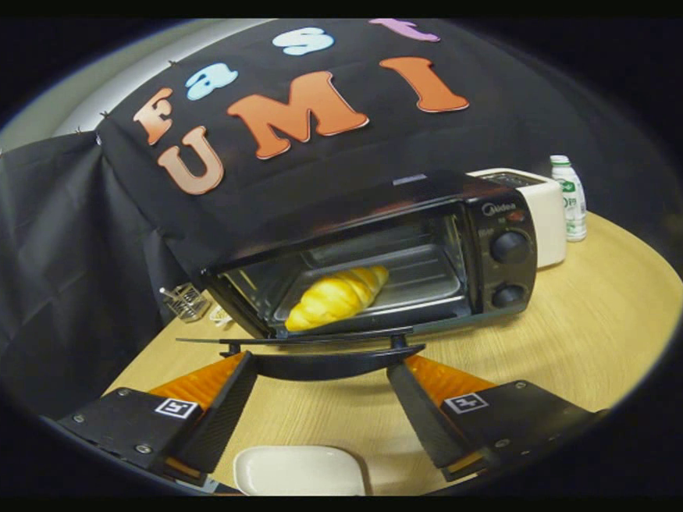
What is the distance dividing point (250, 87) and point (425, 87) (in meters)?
0.532

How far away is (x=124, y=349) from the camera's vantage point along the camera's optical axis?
70.0 centimetres

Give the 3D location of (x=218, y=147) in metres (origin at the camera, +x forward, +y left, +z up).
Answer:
(0.738, 0.415, 0.442)

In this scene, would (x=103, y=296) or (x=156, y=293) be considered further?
(x=156, y=293)

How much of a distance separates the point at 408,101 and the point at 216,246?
3.110 feet

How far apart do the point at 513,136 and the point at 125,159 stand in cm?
148.8

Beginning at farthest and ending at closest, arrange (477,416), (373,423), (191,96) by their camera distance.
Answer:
(191,96)
(373,423)
(477,416)

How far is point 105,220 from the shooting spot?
2.394ft

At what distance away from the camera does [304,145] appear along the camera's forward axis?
71.7cm

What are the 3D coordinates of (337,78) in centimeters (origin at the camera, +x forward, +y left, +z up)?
(56.5, -0.5, 59.0)

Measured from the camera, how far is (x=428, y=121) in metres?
0.613

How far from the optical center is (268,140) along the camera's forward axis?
719mm

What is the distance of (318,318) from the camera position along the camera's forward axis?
0.276 m

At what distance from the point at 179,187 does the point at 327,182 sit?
1.982 feet

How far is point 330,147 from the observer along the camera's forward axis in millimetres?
713

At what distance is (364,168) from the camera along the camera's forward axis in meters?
0.740

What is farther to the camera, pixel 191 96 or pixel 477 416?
pixel 191 96

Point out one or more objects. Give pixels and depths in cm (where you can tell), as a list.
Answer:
- toaster oven (406,250)
- tray (415,289)
- croissant (335,296): 28.3 cm
- lowered door (297,340)
